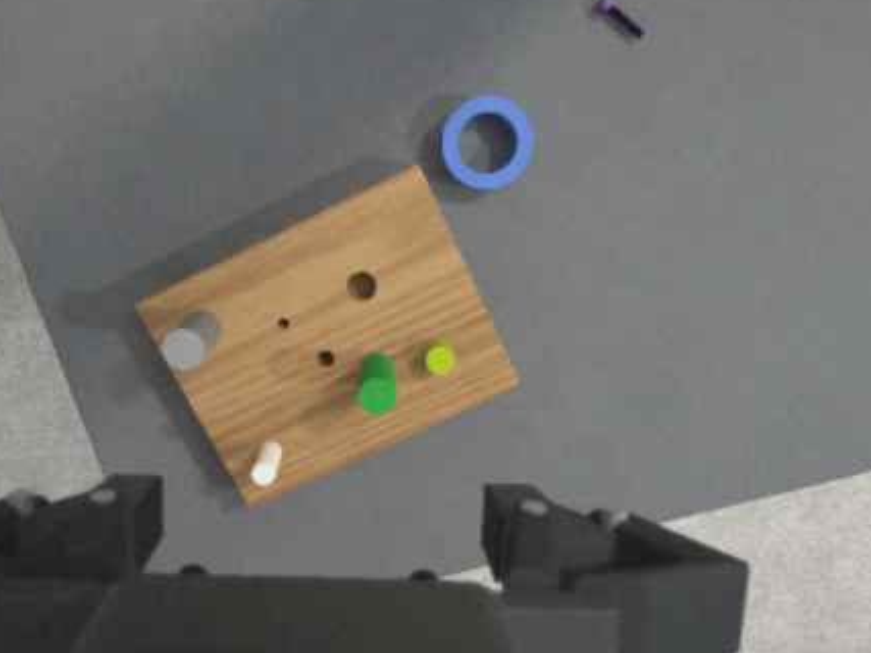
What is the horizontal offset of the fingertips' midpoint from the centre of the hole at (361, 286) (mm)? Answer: 5 mm
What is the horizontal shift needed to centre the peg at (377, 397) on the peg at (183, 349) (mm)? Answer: 98 mm
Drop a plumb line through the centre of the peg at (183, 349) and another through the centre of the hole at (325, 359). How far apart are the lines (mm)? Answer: 69 mm
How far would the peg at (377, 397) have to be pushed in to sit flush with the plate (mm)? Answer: 50 mm
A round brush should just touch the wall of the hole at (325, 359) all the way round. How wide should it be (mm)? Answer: 10 mm
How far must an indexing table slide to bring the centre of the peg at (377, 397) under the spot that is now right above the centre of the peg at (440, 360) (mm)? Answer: 35 mm
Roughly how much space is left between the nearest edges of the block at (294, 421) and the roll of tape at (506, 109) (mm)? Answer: 14 mm
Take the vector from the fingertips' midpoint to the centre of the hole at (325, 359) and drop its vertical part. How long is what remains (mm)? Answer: 41 mm
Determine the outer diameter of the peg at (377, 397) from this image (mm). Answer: 19 mm
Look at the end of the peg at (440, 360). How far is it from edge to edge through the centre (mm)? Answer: 15 mm
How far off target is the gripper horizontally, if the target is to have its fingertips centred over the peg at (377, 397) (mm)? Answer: 46 mm
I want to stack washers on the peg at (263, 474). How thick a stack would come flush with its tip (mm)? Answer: 31 mm
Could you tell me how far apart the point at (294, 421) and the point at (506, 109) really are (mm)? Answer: 205 mm
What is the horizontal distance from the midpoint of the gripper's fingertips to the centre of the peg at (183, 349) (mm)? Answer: 85 mm
